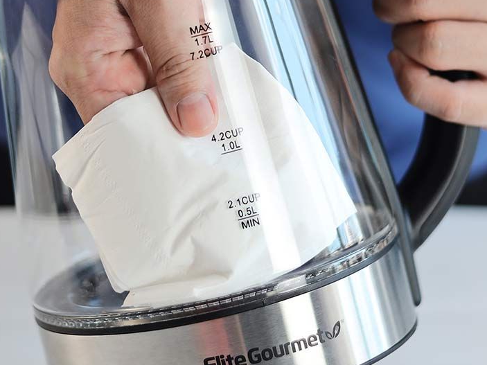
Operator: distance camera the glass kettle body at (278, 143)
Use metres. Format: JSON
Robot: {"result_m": 0.491}
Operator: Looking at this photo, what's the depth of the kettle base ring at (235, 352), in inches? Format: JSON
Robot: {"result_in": 19.3}
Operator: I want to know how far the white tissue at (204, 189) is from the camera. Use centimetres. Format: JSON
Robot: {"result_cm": 47.4}
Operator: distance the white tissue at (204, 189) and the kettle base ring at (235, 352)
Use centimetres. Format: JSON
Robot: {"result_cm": 6.6}
